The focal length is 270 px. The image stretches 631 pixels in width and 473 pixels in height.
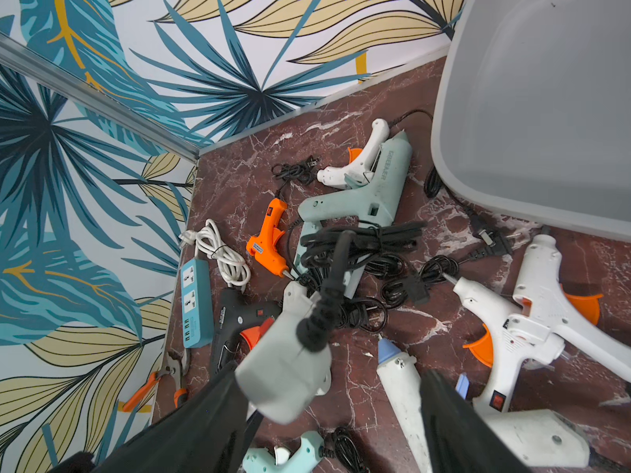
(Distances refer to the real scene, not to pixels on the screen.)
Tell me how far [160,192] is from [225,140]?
0.674 feet

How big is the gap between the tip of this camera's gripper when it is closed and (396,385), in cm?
23.3

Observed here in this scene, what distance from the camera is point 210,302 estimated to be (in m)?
0.547

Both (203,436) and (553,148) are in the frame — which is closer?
(203,436)

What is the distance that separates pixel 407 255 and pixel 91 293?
0.622 metres

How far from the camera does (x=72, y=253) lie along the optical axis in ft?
1.804

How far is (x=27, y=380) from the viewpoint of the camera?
1.602 ft

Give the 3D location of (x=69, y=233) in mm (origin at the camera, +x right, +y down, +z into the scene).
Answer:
(-477, -6, 548)

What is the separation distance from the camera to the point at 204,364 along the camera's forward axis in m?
0.521

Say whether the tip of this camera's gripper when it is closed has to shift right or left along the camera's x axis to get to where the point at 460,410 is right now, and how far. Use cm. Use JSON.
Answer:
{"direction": "right", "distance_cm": 3.3}

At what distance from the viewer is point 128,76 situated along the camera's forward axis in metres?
0.539

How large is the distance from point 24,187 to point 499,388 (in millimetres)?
774

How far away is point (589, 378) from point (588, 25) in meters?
0.367

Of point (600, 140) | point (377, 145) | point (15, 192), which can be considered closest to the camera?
point (600, 140)

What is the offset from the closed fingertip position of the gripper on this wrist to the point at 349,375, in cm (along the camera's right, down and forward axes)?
(4.1, 12.7, 26.7)

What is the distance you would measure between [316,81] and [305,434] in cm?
54.1

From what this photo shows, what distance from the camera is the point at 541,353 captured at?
242 mm

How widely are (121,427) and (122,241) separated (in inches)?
14.46

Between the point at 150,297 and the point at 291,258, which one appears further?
the point at 150,297

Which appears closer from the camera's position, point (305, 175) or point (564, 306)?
point (564, 306)

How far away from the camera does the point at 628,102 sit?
25.6 cm

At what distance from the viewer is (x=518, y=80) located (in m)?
0.319

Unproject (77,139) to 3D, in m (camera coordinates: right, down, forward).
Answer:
(-0.485, -0.186, 0.572)

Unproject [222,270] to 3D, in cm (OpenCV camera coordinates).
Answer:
(-17.5, 6.0, 51.7)

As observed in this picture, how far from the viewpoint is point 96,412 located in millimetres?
562

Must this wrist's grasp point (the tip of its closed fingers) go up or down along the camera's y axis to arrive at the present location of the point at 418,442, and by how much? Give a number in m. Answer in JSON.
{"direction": "down", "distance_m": 0.144}

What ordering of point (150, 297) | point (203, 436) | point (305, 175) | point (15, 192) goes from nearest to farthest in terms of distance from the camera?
point (203, 436)
point (305, 175)
point (15, 192)
point (150, 297)
